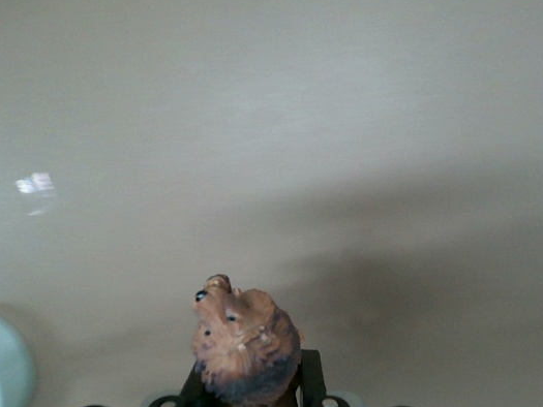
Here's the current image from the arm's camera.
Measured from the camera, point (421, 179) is 28 cm away.
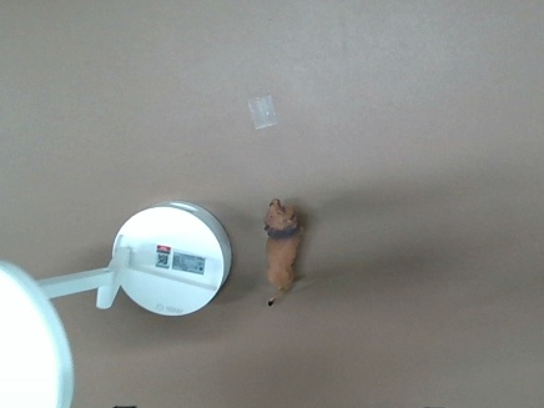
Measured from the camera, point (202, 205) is 52 cm away.
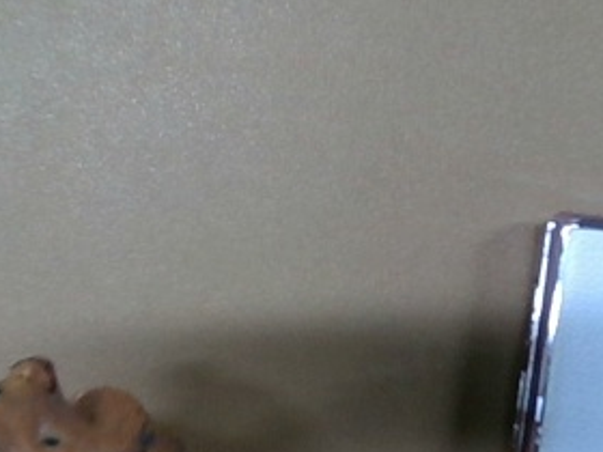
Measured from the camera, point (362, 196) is 19 cm away.
